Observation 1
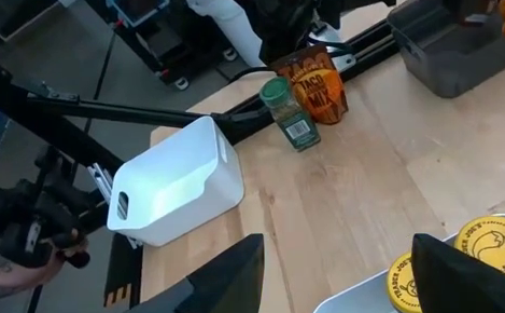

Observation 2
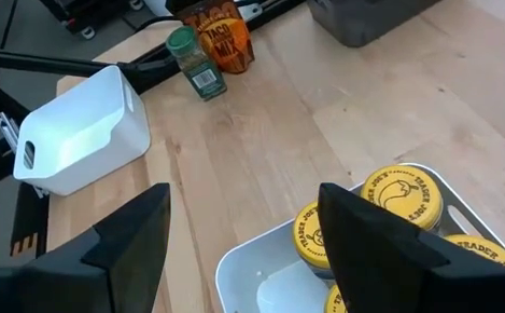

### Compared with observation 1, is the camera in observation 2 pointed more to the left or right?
right

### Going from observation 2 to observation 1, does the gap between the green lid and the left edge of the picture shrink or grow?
grow

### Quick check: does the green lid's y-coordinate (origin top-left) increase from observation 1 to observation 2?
no

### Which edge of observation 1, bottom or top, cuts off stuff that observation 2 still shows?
bottom

